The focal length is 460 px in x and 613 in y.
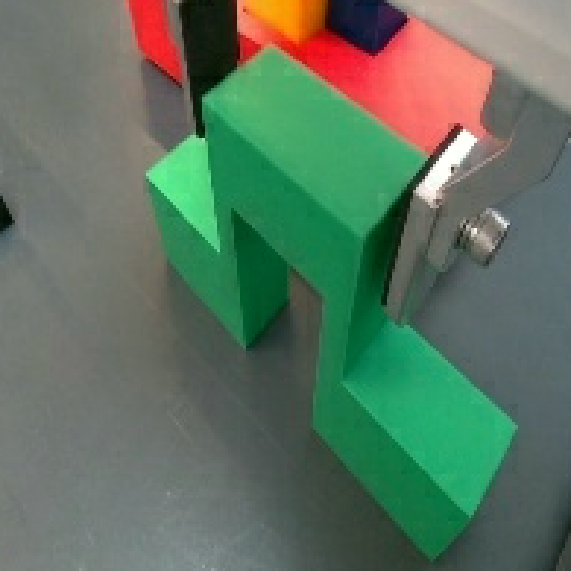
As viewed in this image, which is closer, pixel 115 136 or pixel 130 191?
pixel 130 191

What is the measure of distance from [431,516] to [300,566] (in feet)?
0.169

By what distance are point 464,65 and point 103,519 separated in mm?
220

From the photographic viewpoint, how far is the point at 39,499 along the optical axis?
0.593 feet

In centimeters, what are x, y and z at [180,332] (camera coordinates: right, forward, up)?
(-5.0, 21.6, -1.7)

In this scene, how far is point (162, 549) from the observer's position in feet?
0.568

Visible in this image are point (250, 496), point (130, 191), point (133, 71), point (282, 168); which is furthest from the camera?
point (133, 71)

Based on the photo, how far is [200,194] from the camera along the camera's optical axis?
0.640 feet

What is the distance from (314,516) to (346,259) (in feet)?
0.308

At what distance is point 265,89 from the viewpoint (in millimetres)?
137

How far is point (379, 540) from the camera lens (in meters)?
0.175

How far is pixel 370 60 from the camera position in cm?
22.2

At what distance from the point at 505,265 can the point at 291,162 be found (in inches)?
6.24

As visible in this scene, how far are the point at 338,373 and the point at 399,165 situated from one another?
2.27 inches

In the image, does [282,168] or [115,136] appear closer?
[282,168]

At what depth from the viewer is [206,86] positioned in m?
0.159

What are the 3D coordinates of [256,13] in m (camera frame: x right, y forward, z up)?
(-0.015, 0.240, 0.108)

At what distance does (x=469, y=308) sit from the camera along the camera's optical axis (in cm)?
22.3

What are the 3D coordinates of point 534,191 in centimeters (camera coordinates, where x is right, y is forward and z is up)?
(14.0, 25.9, 4.0)

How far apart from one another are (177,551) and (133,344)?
0.247ft

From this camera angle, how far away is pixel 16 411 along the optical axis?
0.648 feet

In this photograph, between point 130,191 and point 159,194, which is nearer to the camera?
point 159,194

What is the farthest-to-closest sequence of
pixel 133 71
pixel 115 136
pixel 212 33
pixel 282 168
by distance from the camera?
pixel 133 71, pixel 115 136, pixel 212 33, pixel 282 168
